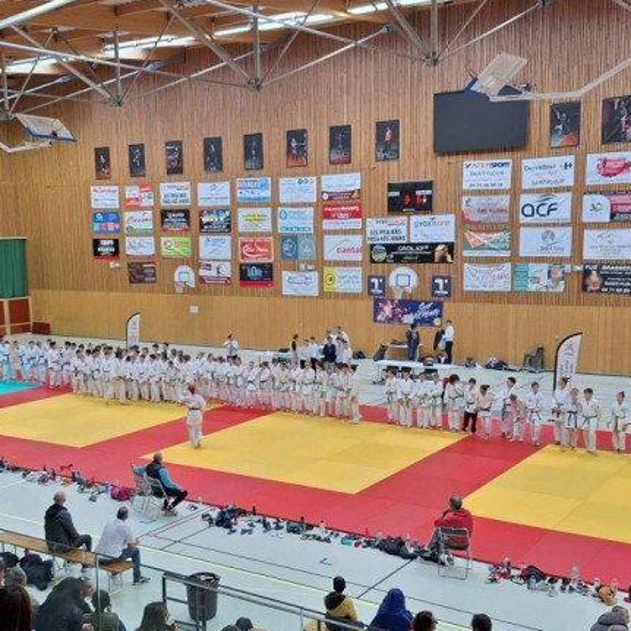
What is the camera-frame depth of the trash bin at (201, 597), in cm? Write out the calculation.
Opposite edges: (204, 571), (200, 624)
Actual span across the line of sight ~ 39.0 cm
Span in the image = sqrt((204 - 200)**2 + (624 - 571)**2) = 53 px
Focal length ~ 910 px
Depth = focal length * actual span / span in the image = 910 * 39.0 / 53 = 669.6 cm
